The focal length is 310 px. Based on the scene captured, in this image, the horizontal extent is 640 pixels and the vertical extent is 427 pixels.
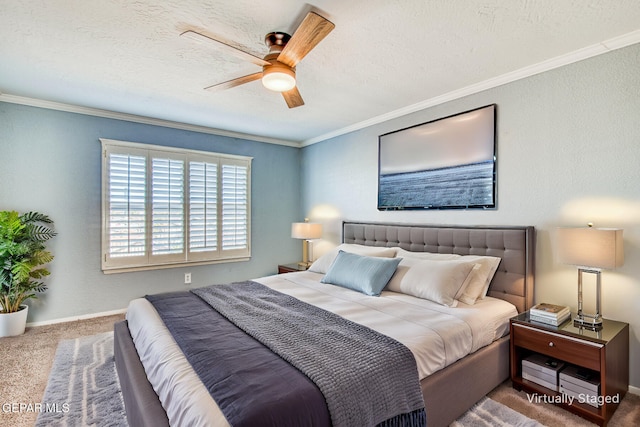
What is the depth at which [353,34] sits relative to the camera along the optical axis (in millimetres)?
2152

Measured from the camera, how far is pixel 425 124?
3.45m

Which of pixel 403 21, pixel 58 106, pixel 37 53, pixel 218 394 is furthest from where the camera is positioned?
pixel 58 106

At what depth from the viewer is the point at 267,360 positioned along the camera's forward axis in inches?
59.4

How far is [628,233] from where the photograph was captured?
7.17 ft

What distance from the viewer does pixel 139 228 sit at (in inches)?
155

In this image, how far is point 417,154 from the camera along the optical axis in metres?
3.52

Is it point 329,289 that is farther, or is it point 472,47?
point 329,289

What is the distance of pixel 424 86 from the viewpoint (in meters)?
3.02

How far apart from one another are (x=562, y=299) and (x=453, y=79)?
6.85 ft

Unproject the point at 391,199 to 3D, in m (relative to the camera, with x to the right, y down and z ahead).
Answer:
(0.88, -0.17, 3.82)

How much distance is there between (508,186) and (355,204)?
197cm

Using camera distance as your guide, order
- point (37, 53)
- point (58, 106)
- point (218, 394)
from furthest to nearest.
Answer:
point (58, 106), point (37, 53), point (218, 394)

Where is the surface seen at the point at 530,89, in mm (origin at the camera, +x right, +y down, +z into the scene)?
(1804, -1063, 2652)

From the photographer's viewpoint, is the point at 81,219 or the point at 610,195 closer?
the point at 610,195

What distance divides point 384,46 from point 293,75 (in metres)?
0.74

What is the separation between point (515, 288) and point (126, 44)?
3621 millimetres

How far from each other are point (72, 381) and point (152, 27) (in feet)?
8.74

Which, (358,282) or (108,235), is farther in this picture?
(108,235)

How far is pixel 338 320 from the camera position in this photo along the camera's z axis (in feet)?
6.70

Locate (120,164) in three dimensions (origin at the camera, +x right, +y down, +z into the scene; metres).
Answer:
(-2.48, -0.61, 3.85)

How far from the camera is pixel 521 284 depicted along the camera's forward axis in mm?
2582

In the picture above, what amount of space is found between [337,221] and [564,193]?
2764 millimetres
